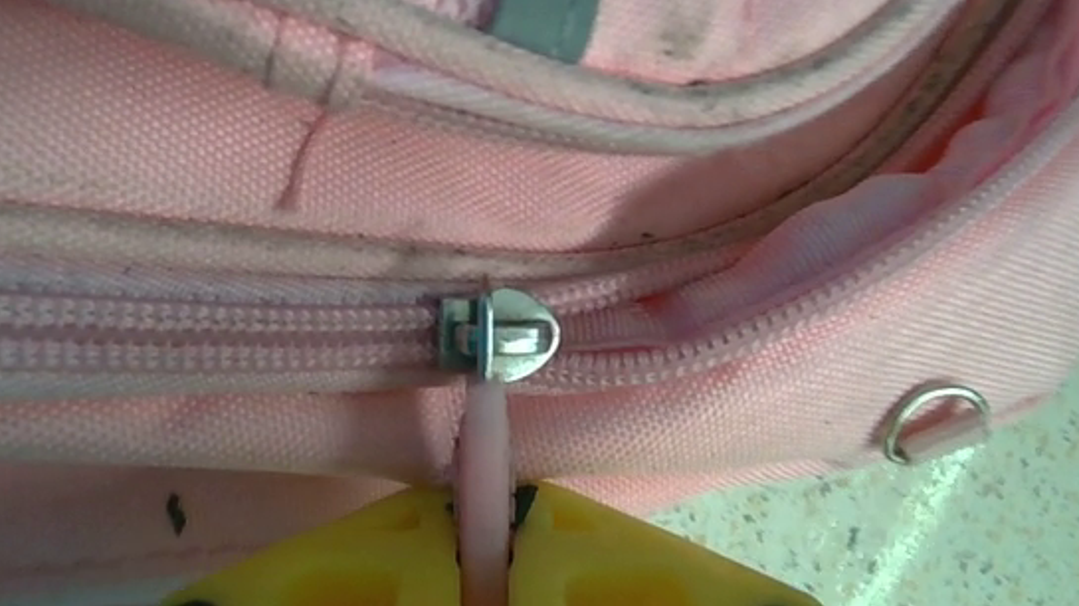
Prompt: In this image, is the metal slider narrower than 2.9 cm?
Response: Yep

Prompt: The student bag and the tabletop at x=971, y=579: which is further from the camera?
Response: Between the student bag and the tabletop, the object deeper in the scene is the tabletop.

